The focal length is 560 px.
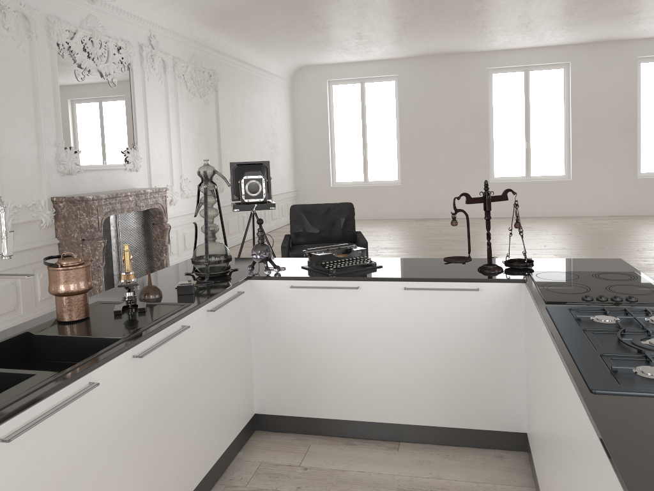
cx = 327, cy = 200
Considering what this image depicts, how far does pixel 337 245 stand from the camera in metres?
3.42

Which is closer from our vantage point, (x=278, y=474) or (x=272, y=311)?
(x=278, y=474)

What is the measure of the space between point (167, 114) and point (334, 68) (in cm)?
655

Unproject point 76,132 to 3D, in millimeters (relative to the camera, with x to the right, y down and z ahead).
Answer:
(-2741, -741, 6189)

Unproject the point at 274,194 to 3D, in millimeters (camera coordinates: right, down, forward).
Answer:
(-1150, -124, 12470)

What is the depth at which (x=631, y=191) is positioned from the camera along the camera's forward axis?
12468 millimetres

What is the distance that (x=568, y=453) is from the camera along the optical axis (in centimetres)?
165

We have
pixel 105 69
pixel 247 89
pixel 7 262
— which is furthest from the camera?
pixel 247 89

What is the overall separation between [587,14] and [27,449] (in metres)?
10.5

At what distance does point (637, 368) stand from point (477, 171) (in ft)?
39.2

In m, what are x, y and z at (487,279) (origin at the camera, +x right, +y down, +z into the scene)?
(0.80, 0.40, 2.83)

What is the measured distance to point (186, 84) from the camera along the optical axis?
863 cm

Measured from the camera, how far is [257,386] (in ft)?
10.4

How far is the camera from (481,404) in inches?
114

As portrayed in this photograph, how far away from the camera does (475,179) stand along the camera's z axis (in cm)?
1323

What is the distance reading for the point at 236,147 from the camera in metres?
10.5

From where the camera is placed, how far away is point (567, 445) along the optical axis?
1669 mm

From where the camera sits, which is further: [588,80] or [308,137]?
[308,137]

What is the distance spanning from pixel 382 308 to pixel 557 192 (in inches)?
436

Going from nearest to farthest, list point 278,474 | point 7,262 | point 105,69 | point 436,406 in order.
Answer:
1. point 278,474
2. point 436,406
3. point 7,262
4. point 105,69

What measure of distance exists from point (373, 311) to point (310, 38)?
864 cm

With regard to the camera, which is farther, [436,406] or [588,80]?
[588,80]

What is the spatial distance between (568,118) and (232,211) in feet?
25.9
